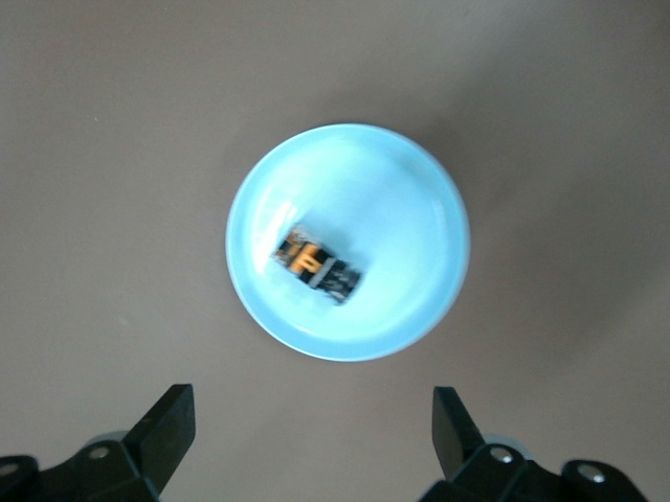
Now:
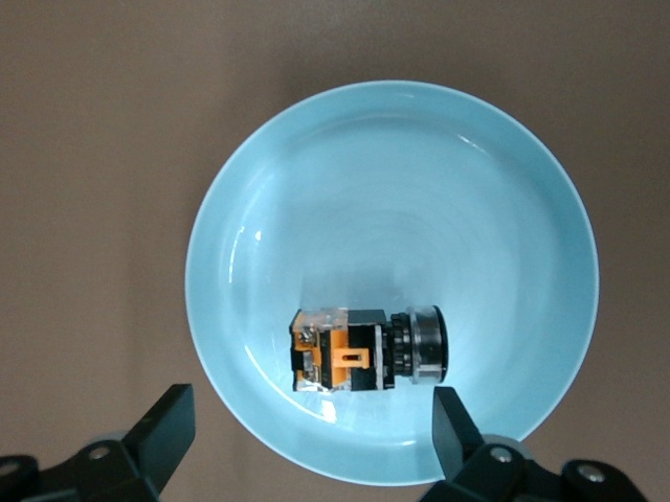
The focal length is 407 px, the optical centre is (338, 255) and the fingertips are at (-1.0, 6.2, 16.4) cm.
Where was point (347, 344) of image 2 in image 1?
[314, 256]
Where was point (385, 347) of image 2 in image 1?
[327, 270]
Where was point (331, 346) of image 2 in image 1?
[303, 251]
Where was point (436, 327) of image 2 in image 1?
[354, 280]
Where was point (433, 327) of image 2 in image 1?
[353, 279]
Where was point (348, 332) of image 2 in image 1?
[317, 250]
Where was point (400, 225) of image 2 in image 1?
[375, 221]
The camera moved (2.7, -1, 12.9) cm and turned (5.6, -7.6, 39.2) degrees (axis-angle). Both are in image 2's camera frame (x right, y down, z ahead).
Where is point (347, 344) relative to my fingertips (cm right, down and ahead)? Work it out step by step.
In image 1: (314, 256)
Lens distortion: small
Without the rotation = (314, 256) rotated by (-5.6, 7.6, -39.2) degrees = (383, 290)
Parallax in y = 290 - 344 = -54 px
Pixels from centre = 290 - 255 = 35 px
Depth = (focal length * move down - pixels from centre * move ahead) / parallax = (407 * (-1) - 35 * 12.9) / (-54) = (-407 - 451.5) / (-54) = -858.5 / (-54) = 15.9 cm
Right of the camera = (x - centre x) * depth / focal length = (347 - 338) * 15.9 / 407 = 0.4 cm
Down from the camera = (y - centre y) * depth / focal length = (344 - 255) * 15.9 / 407 = 3.5 cm
From the fingertips = (right, down, depth) - fingertips = (0.4, 3.5, 15.9) - (-1.0, 6.2, 16.4) = (1.4, -2.7, -0.5) cm
Is that point where the fingertips would close? no
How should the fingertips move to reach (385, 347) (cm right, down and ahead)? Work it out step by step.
In image 1: (327, 270)
Lens distortion: small
Without the rotation = (327, 270) rotated by (-5.6, 7.6, -39.2) degrees = (403, 293)
Parallax in y = 293 - 347 = -54 px
Pixels from centre = 293 - 255 = 38 px
Depth = (focal length * move down - pixels from centre * move ahead) / parallax = (407 * (-1) - 38 * 12.9) / (-54) = (-407 - 490.2) / (-54) = -897.2 / (-54) = 16.6 cm
Right of the camera = (x - centre x) * depth / focal length = (385 - 338) * 16.6 / 407 = 1.9 cm
Down from the camera = (y - centre y) * depth / focal length = (347 - 255) * 16.6 / 407 = 3.8 cm
From the fingertips = (right, down, depth) - fingertips = (1.9, 3.8, 16.6) - (-1.0, 6.2, 16.4) = (2.9, -2.4, 0.2) cm
Is that point where the fingertips would close? no
